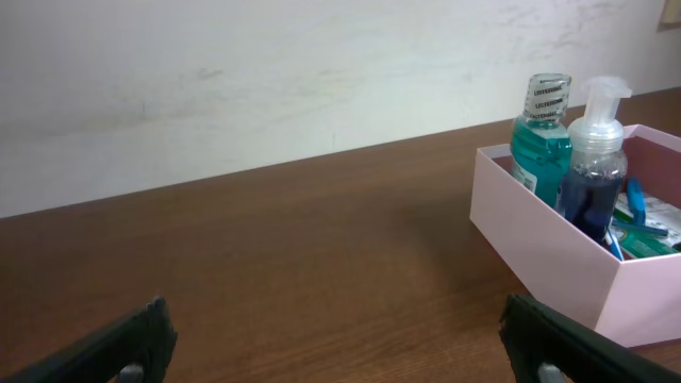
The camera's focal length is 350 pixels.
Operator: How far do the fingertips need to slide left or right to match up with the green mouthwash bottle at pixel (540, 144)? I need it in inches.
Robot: right 6.6in
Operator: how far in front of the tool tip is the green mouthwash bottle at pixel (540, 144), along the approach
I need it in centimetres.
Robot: 20.9cm
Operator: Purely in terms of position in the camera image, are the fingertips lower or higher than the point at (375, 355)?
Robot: higher
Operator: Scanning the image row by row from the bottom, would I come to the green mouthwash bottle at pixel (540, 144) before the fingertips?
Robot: no
